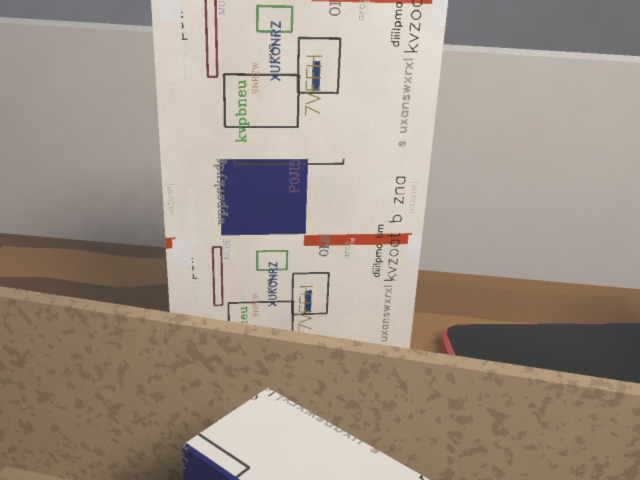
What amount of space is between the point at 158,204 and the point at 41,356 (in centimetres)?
31.4

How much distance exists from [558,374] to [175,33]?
14.3 cm

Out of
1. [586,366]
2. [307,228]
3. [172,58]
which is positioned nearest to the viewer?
[172,58]

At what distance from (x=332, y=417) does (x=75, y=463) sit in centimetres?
9.7

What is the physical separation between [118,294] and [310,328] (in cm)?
15.8

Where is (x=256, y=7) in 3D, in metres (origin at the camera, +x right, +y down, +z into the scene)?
(-0.018, -0.065, 0.207)

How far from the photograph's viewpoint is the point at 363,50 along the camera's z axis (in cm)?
21.6

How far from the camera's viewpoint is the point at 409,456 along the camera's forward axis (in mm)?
222

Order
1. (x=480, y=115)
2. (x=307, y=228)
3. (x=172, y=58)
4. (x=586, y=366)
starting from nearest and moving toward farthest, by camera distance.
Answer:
(x=172, y=58), (x=307, y=228), (x=586, y=366), (x=480, y=115)

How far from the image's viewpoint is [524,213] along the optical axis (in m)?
0.51

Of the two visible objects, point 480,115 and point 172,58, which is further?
point 480,115

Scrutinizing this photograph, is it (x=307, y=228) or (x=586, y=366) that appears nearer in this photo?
(x=307, y=228)

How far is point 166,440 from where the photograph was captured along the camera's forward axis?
0.24 meters

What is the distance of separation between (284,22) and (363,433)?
12.3 centimetres

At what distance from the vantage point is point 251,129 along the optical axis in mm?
222

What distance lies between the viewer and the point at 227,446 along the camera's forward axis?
16.6 cm

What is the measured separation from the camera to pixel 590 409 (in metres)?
0.20

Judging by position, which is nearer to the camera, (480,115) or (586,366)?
(586,366)

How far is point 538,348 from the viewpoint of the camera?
33.4cm

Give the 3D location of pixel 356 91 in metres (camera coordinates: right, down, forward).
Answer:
(0.011, -0.045, 0.221)

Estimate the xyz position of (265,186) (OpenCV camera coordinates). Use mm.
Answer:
(-17, -17, 231)

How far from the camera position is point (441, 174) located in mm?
508
